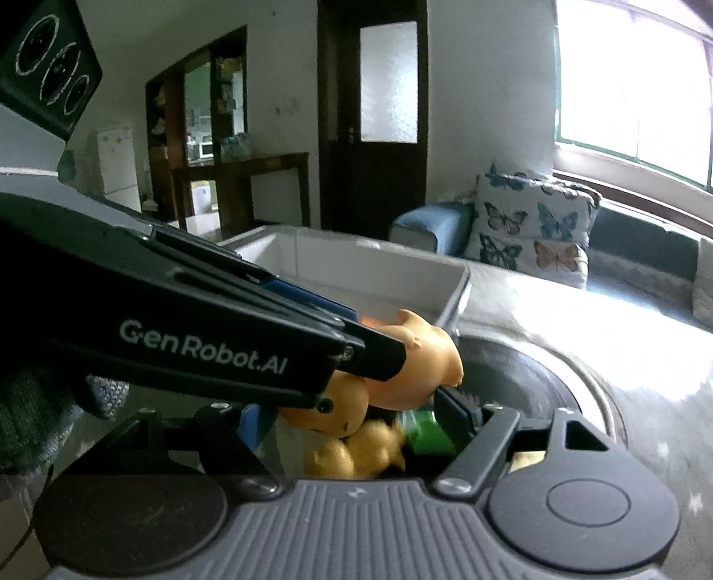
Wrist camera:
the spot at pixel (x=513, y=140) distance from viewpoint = 1.615 meters
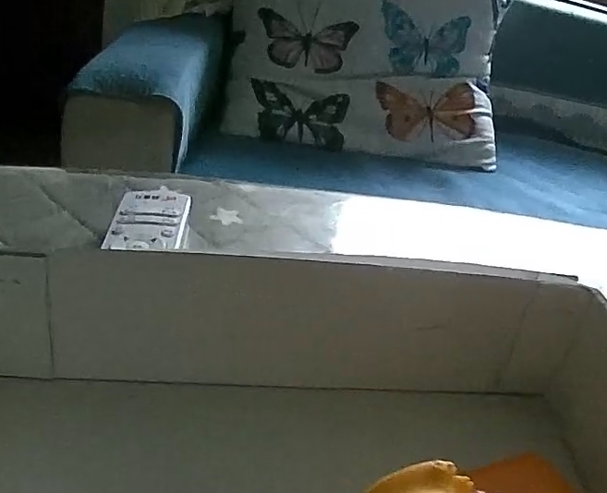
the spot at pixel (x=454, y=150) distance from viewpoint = 1.503 meters
